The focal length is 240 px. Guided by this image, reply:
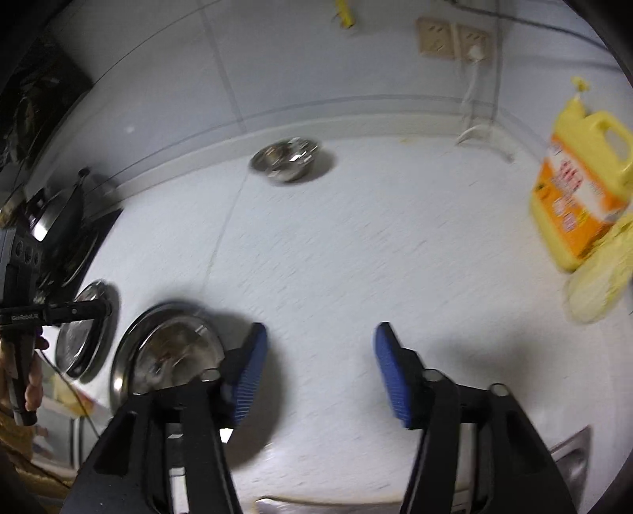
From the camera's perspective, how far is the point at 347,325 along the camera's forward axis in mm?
231

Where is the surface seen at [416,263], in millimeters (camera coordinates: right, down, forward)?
(110, -3, 257)

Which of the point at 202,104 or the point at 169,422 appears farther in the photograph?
the point at 202,104

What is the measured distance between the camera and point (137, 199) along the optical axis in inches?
20.83

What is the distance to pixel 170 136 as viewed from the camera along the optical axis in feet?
1.48

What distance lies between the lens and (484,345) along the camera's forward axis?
188 millimetres

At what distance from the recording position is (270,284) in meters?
0.28

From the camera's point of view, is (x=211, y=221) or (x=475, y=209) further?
(x=211, y=221)

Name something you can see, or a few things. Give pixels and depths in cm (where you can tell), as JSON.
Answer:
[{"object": "yellow detergent jug", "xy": [582, 190]}, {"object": "small steel bowl", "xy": [287, 158], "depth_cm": 41.3}, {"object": "round steel plate", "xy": [123, 368], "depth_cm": 18.2}, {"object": "napa cabbage", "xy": [601, 285]}]

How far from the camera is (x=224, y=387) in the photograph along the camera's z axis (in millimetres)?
74

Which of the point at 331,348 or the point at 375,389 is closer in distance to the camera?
the point at 375,389

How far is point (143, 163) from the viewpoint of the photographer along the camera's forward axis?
1.636ft

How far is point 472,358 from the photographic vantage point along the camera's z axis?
185mm

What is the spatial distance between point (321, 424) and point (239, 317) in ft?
0.47

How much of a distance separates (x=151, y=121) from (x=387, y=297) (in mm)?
634

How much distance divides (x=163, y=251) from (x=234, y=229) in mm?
145

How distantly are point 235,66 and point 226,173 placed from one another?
0.780ft

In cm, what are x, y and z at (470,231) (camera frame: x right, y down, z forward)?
(19.9, -4.6, 27.0)
